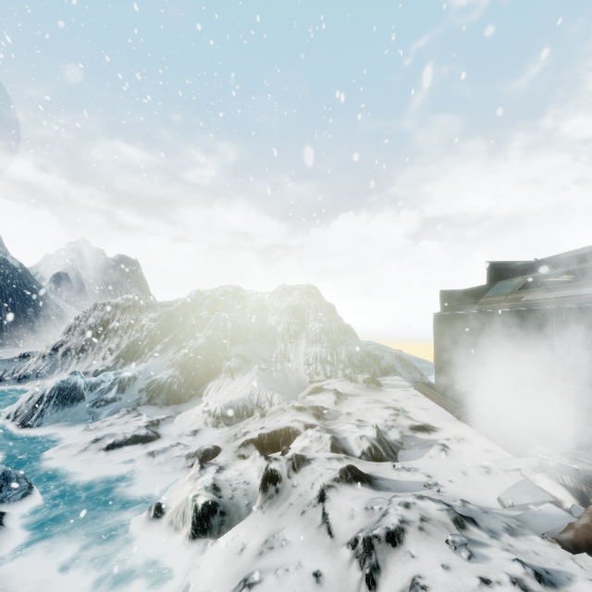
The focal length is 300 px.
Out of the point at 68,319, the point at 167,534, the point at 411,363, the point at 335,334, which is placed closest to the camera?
the point at 167,534

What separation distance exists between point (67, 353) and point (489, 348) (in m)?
21.2

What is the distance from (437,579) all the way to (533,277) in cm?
827

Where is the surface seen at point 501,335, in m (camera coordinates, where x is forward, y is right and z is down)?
(7.25, 5.04, 0.96)

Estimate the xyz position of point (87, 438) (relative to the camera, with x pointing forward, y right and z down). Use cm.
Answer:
(860, -606, 415)

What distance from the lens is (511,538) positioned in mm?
3361

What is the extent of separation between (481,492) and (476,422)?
2906mm

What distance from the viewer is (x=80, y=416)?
10008 millimetres

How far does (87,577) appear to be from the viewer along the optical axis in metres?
4.29

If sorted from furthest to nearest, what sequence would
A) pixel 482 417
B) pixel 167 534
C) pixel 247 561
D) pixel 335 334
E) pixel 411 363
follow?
pixel 411 363, pixel 335 334, pixel 482 417, pixel 167 534, pixel 247 561

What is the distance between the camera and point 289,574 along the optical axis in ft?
11.0

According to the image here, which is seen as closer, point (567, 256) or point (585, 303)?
point (585, 303)

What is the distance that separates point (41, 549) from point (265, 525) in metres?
3.77

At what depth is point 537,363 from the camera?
6.07 metres

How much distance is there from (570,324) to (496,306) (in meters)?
2.76

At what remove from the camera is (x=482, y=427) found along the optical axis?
6.84 m

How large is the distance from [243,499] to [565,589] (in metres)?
4.32

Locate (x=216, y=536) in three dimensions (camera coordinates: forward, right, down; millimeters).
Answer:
(4684, -1251, 3813)

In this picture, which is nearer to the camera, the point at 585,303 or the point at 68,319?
the point at 585,303

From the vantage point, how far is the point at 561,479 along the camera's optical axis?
462cm

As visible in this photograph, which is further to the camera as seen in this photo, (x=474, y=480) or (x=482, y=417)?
(x=482, y=417)

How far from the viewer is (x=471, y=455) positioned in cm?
582

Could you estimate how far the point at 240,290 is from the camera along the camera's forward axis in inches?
850
